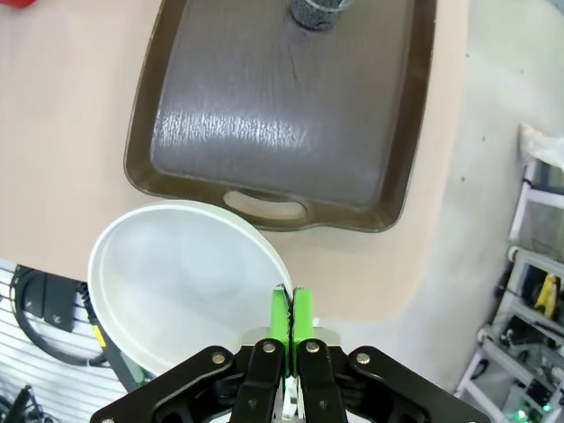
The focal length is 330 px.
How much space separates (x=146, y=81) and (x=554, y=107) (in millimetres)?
1954

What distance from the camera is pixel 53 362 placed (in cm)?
48.6

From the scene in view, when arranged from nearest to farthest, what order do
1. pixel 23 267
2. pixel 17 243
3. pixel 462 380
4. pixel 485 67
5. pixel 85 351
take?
1. pixel 17 243
2. pixel 23 267
3. pixel 85 351
4. pixel 485 67
5. pixel 462 380

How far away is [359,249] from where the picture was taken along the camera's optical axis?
1.184 ft

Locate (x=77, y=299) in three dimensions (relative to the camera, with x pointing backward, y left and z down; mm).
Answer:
(-470, 351, 148)

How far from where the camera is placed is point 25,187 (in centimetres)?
29.2

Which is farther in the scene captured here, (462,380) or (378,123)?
(462,380)

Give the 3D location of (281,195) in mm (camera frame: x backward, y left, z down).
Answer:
(-336, 1, -16)

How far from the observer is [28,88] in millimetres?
272

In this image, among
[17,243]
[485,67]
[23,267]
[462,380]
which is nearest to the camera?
[17,243]

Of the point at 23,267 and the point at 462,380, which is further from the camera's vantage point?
the point at 462,380

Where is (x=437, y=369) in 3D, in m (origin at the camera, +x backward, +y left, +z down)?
(-1.456, -0.826, 0.837)

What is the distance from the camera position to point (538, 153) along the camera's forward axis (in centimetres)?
122.2

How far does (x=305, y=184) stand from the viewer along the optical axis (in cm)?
33.8

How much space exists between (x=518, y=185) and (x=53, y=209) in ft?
5.775

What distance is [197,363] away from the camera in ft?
0.321

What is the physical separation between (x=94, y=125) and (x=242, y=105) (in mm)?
157

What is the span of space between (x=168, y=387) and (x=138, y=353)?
0.118 metres

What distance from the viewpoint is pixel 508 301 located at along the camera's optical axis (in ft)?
4.504

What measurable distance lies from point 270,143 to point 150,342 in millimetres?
217

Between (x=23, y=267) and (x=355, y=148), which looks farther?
(x=23, y=267)

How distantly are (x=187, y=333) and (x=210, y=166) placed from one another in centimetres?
17.7

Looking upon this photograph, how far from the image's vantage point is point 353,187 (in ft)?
1.136
